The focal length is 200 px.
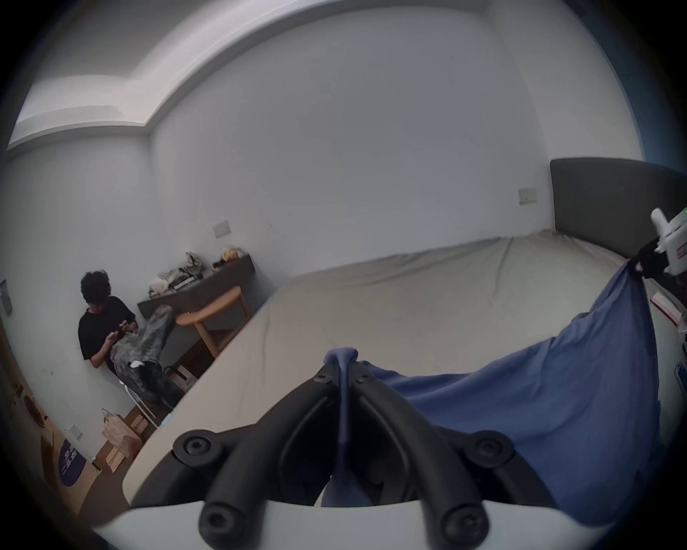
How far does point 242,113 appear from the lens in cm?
99.3

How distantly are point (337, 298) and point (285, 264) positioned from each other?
621 millimetres

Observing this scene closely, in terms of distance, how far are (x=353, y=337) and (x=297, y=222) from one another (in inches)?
34.95

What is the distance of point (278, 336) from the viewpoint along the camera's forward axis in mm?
734

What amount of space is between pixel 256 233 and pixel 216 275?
1.373 ft

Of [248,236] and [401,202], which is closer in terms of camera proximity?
[401,202]

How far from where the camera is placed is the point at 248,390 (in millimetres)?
490

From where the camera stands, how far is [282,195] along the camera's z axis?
3.925ft

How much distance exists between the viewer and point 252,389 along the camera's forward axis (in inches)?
19.38

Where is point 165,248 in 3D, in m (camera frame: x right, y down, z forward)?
(-1.690, -0.258, 1.434)

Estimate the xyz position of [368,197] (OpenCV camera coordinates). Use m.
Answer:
(0.141, -0.457, 1.124)

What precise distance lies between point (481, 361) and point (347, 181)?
42.84 inches

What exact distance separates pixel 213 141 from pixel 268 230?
0.855 metres

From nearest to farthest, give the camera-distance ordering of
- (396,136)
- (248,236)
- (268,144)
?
(396,136) → (268,144) → (248,236)

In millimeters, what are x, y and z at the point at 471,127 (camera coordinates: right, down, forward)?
(762, -886, 836)

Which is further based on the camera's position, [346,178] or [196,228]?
[196,228]

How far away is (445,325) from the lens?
0.551m

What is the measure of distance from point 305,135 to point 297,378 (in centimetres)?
125.2

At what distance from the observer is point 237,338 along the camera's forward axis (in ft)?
2.578

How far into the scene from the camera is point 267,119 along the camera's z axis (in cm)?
100.3

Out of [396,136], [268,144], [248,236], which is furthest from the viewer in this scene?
[248,236]

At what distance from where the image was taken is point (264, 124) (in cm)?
101.9
